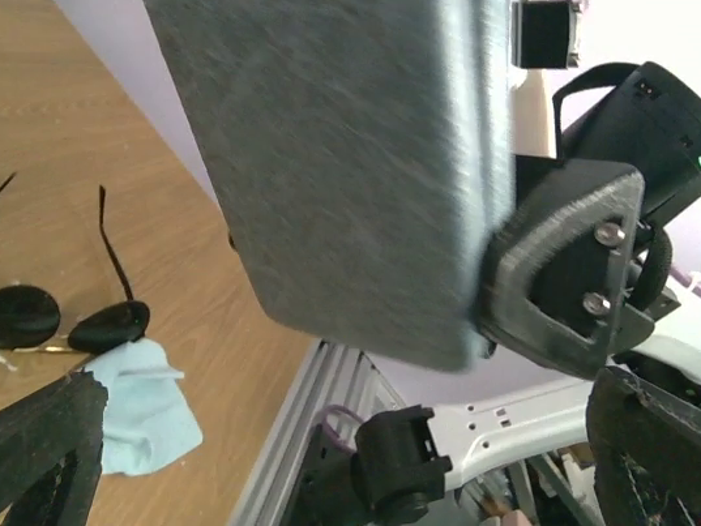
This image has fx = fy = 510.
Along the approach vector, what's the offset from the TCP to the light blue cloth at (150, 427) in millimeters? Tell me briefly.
223 millimeters more.
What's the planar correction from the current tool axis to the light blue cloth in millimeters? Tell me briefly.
About 153 millimeters to the left and 253 millimeters down.
